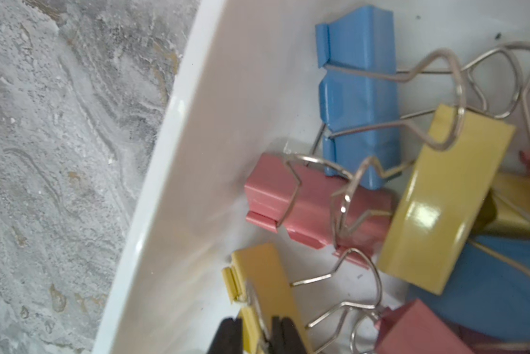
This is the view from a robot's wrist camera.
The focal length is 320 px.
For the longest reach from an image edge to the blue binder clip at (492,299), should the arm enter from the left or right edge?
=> left
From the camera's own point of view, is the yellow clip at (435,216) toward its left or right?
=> right
